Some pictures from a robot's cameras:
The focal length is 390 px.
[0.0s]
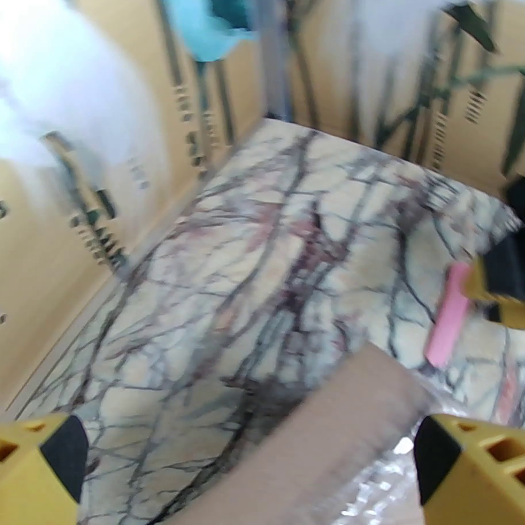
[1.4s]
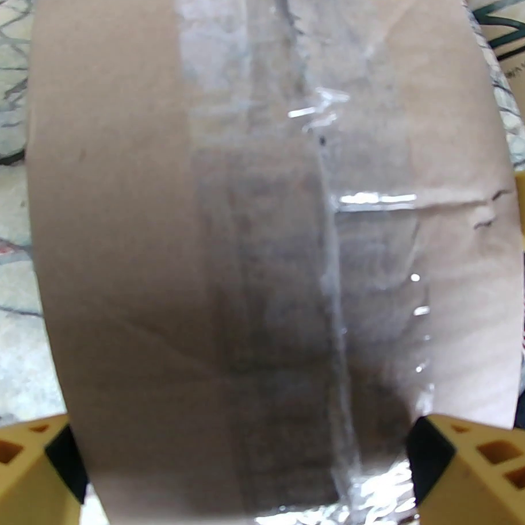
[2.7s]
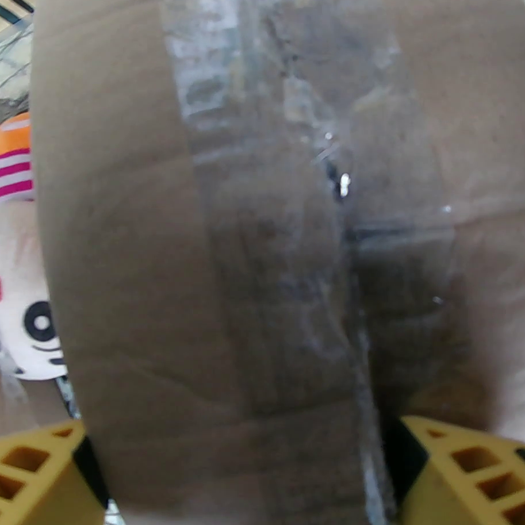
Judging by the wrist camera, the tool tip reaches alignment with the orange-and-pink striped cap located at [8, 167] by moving up.
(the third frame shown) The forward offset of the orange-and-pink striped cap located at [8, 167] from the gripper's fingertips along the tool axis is 135mm.
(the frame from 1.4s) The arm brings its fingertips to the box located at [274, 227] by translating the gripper 11mm right, 48mm up and 17mm forward.
